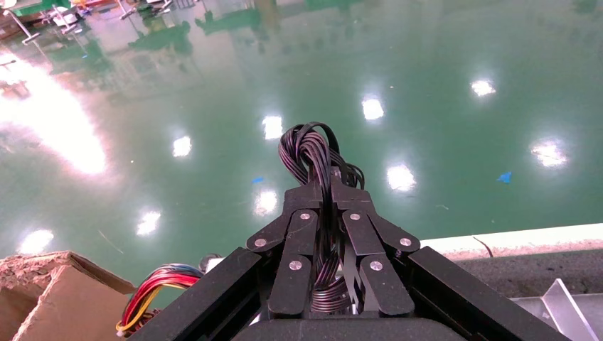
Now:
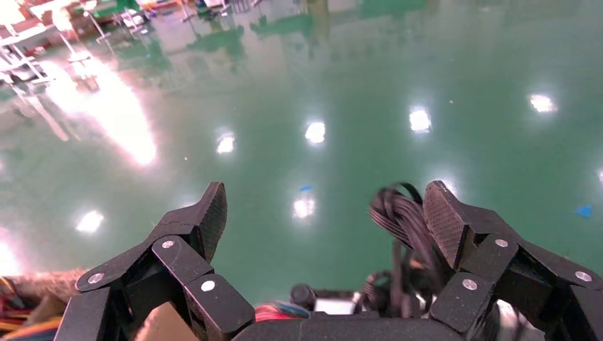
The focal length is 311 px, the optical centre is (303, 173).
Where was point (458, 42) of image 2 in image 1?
[401, 31]
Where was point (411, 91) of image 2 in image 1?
[362, 81]
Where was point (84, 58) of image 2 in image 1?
[8, 62]
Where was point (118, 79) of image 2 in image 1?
[52, 83]
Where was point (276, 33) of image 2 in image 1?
[223, 28]
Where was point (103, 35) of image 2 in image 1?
[30, 35]
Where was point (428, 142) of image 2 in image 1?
[381, 127]
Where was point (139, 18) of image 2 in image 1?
[71, 16]
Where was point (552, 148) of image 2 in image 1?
[487, 127]
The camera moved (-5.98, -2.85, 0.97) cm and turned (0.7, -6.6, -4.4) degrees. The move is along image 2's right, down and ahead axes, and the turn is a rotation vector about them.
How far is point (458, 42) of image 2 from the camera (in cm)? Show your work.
Same point in image 1: (401, 31)
Lens distortion: small
With the camera's turn undone = (401, 31) rotated by (-0.7, 6.6, 4.4) degrees = (452, 39)
Disparity in x = 452 - 458 = -6 px, too small to triangulate
Depth by eye ≈ 314.2 cm
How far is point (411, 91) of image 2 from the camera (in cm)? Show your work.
Same point in image 1: (362, 81)
Lens distortion: small
With the camera's turn undone = (362, 81) rotated by (-0.7, 6.6, 4.4) degrees = (407, 89)
Disparity in x = 407 - 411 = -4 px, too small to triangulate
Depth by eye ≈ 260.3 cm
